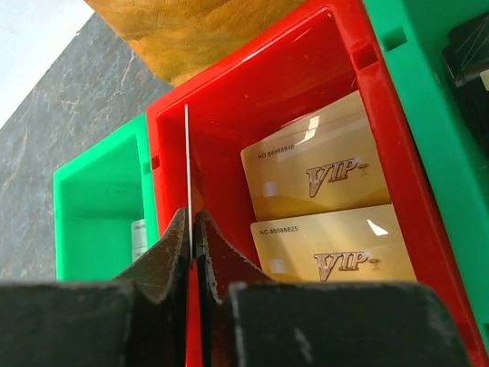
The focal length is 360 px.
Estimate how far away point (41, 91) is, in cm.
53.7
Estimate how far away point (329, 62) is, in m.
0.16
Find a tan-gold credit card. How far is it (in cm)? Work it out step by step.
Pixel: (318, 165)
Edge pixels: (298, 119), (324, 211)
Span in pixels = sqrt((324 - 298)^2 + (211 - 119)^2) = 96 px
Real span ≈ 5.4 cm
Depth = focal length * real span / span in pixels = 360 * 5.4 / 96 = 20.3 cm
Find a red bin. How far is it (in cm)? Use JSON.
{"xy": [320, 54], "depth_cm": 15.7}
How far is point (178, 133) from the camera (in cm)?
19.9
